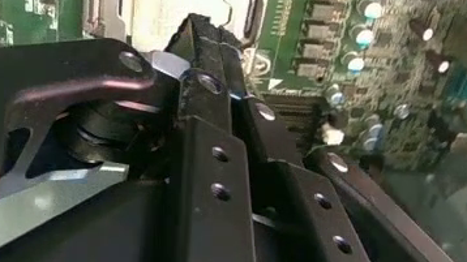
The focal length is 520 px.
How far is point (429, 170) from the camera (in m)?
0.299
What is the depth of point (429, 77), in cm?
26.8
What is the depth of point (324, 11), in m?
0.239
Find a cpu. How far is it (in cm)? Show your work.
Location: (171, 1)
Edges: (123, 7), (227, 7)
Apparent size = 227 - 123 = 104 px
Real size ~ 4.7 cm
Distance from the camera = focal length * real size / apparent size = 520 * 4.7 / 104 = 23.5 cm
